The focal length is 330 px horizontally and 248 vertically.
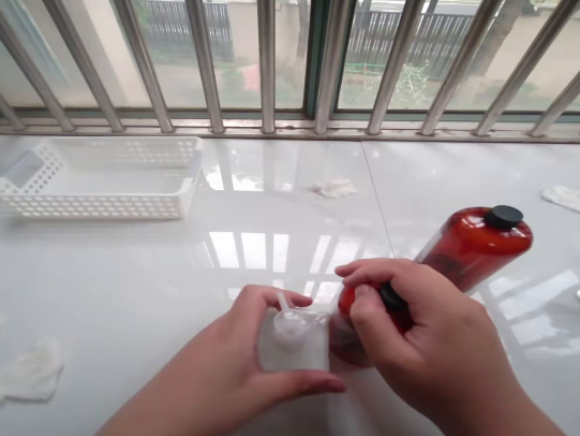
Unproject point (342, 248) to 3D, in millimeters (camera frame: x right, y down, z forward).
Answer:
(147, 111, 975)

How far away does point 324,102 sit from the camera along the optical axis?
1.848 ft

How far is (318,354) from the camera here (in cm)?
29.3

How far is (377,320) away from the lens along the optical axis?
225 millimetres

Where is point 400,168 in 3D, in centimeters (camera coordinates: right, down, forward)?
(22.0, -13.4, 67.4)

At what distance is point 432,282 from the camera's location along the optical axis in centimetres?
22.6

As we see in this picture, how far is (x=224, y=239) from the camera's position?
1.376 meters

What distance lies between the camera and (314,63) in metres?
0.569

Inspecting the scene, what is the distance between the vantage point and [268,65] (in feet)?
1.630

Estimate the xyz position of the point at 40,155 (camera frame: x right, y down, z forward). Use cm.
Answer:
(-39.1, -12.9, 48.6)

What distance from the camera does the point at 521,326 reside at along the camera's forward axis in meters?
1.425

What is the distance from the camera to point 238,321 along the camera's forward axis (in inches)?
9.92
